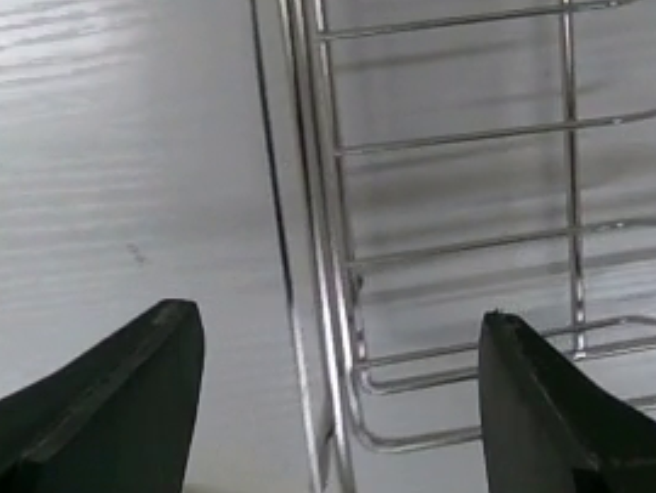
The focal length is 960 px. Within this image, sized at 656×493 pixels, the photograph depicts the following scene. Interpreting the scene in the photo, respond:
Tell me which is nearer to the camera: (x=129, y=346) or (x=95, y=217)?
(x=129, y=346)

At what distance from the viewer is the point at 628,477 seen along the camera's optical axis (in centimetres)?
8.1

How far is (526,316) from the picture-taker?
298 mm

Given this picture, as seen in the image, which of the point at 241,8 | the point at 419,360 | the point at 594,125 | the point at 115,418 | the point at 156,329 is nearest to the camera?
the point at 115,418

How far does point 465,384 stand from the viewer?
304 millimetres

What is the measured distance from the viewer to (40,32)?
0.255 metres

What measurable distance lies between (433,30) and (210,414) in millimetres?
134

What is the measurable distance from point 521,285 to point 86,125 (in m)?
0.137

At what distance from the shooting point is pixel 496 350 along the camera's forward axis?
0.127 meters

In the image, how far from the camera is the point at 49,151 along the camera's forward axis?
0.266 m

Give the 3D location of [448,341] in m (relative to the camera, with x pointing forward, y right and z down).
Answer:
(0.297, 0.038, 0.029)

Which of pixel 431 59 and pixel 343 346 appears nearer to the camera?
pixel 431 59

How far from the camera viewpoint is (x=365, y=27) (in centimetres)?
26.2

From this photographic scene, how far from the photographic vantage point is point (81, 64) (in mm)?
258

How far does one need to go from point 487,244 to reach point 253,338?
0.076 metres

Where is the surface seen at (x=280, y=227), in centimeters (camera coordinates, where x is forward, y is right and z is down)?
(27.9, -1.4, -0.6)

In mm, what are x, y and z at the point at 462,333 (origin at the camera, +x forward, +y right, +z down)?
(297, 42, 27)

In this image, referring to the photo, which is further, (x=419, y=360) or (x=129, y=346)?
(x=419, y=360)

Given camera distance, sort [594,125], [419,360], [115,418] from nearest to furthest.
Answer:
[115,418]
[594,125]
[419,360]

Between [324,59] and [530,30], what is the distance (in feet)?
0.195

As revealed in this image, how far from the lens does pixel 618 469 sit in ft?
0.270

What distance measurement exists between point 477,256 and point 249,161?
0.075m

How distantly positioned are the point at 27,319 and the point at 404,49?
13.3 cm
